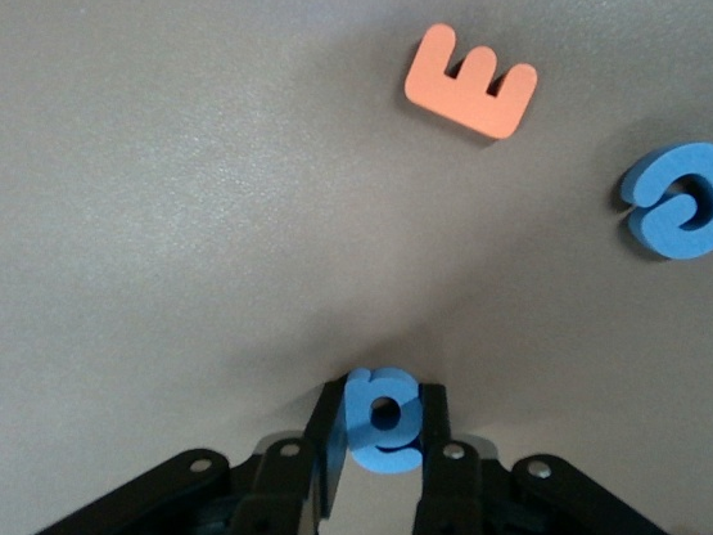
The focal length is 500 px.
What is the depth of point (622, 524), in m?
0.09
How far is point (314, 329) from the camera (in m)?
0.15
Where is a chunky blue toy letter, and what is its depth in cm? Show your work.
Pixel: (681, 226)
Opposite edges: (675, 146), (700, 255)
Size in the image = sqrt((700 - 675)**2 + (255 - 146)**2) = 112 px
Actual size ~ 3.2 cm
Distance = focal length * actual size / size in the image = 500 * 3.2 / 112 = 14.3 cm
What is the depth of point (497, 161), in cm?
14.1
